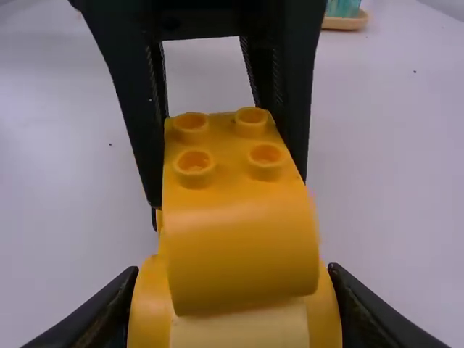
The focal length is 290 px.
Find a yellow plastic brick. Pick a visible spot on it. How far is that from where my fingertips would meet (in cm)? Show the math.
Where the fingertips would meet: at (234, 281), depth ≈ 9.5 cm
Yellow plastic brick: at (239, 219), depth ≈ 6.3 cm
Ahead = object depth − fingertip depth = 6.3 − 9.5 = -3.2 cm
Right of the fingertips ≈ 0.1 cm
Down from the fingertips ≈ -2.5 cm
Total distance = √(ahead² + right² + down²) = √((-3.2)² + 0.1² + (-2.5)²) = 4.1 cm
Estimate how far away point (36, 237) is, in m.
0.122
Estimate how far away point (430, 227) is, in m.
0.135
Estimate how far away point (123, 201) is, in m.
0.139
